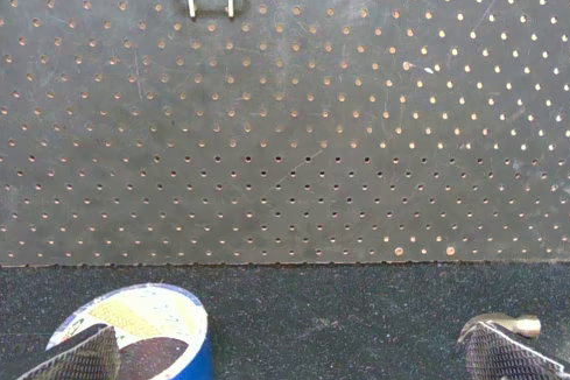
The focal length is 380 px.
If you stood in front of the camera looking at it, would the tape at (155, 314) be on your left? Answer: no
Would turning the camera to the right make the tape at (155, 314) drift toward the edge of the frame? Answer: yes
